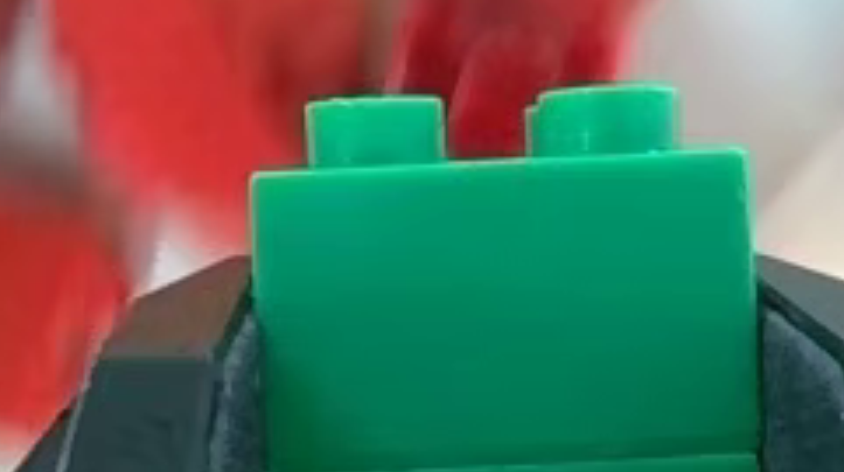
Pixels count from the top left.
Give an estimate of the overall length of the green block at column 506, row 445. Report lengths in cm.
It measures roughly 3.1cm.
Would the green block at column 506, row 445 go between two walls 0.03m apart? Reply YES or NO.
YES.
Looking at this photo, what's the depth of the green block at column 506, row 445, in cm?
It's about 8.7cm away.
